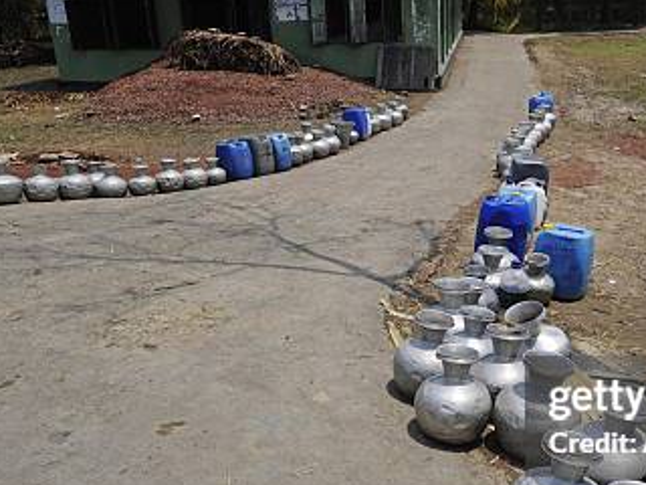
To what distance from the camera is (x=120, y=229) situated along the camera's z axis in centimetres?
894

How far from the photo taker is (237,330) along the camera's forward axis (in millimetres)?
5826

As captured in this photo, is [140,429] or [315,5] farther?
[315,5]

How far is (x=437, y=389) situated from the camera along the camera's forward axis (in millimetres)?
3963

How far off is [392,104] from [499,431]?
12928mm

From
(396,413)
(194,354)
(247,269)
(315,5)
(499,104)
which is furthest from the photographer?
(315,5)

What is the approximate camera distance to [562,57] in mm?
26719

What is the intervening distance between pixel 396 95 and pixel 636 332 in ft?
48.6

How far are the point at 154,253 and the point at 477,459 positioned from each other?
5006 millimetres

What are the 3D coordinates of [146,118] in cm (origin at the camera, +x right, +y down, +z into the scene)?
(-397, -282, 1656)

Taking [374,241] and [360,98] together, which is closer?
[374,241]

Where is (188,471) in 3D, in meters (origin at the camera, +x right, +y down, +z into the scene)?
(-0.76, 1.32, 4.00)

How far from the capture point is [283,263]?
24.2ft

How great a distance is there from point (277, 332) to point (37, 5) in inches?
1475

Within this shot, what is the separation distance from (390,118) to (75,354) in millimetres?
10716

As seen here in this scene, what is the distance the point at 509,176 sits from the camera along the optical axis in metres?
8.41

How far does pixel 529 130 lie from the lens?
11.5 meters

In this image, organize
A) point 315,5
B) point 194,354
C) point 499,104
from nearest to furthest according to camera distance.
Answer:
point 194,354 < point 499,104 < point 315,5

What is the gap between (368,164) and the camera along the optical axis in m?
12.0

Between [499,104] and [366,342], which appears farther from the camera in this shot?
[499,104]

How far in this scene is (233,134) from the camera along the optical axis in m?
14.7

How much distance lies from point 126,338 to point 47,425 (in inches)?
49.8

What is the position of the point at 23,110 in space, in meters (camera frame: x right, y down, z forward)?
(-7.66, -3.39, 19.19)
